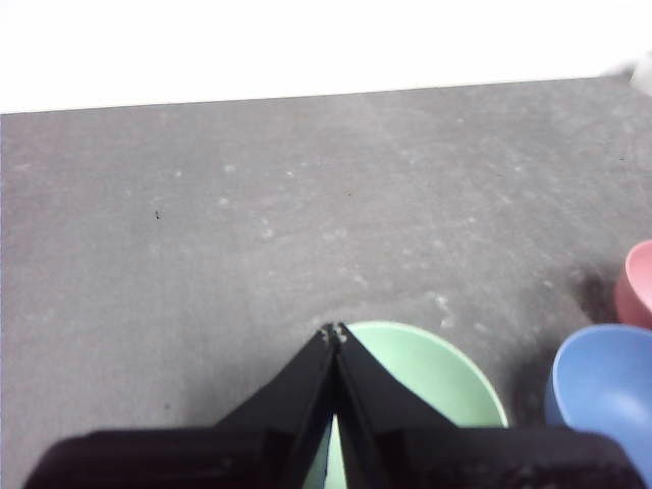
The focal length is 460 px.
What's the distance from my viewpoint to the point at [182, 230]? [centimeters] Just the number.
52.7

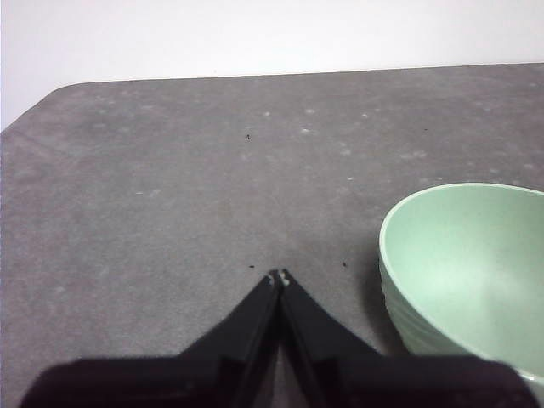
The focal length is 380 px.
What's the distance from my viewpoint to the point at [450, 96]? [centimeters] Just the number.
62.7

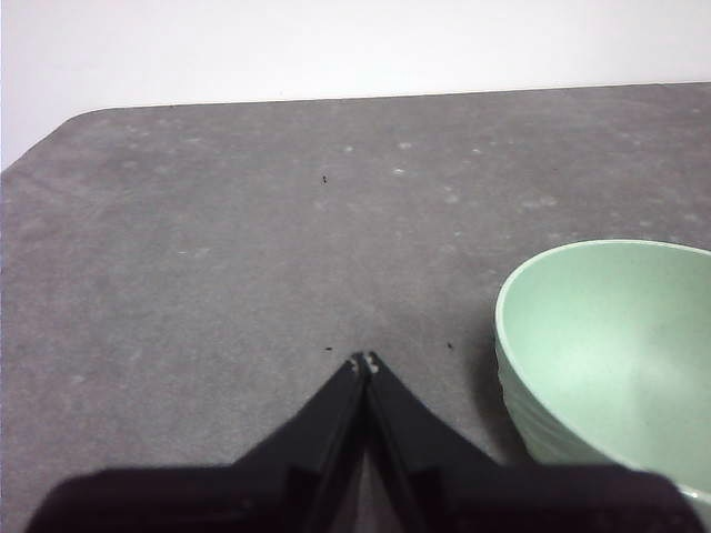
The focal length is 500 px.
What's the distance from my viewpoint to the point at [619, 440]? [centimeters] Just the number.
24.1

